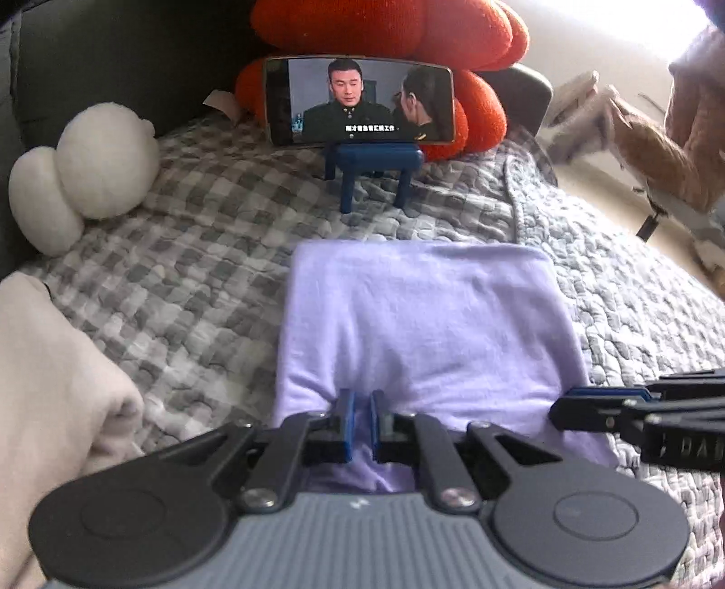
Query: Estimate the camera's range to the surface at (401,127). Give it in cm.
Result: 24.6 centimetres
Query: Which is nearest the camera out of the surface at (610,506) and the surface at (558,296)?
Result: the surface at (610,506)
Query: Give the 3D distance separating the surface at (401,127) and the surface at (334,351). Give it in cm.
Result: 19.7 centimetres
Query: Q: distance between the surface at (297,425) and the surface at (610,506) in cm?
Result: 8.8 centimetres
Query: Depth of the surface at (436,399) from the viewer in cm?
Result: 15.7 centimetres
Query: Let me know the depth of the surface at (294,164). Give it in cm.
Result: 29.5 centimetres
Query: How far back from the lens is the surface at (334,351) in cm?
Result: 16.7 centimetres
